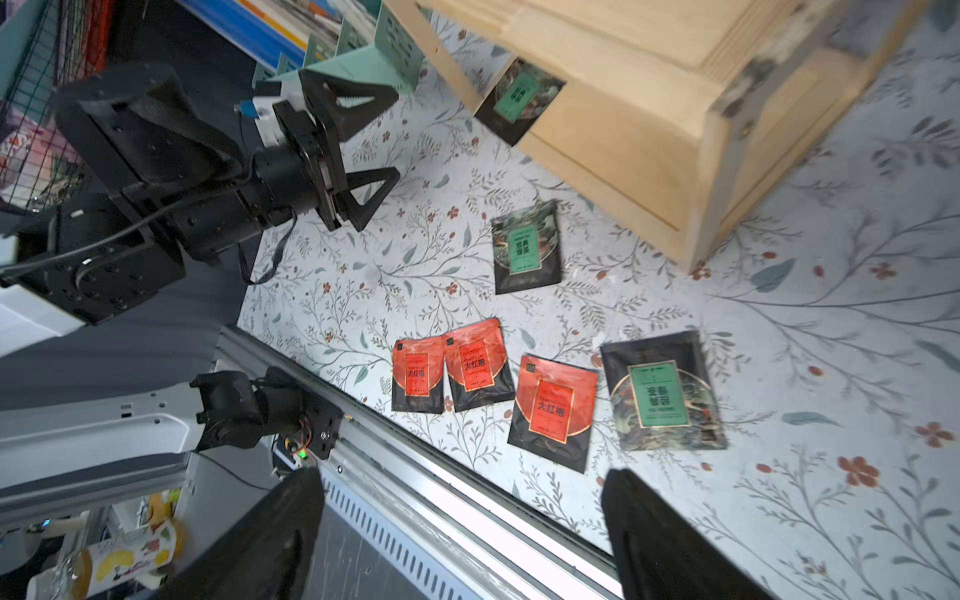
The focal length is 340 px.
Before I pick it up, is the bag near (551, 423) wider than 60mm? Yes or no?
yes

Camera-to-bag near (551, 423) range?
338mm

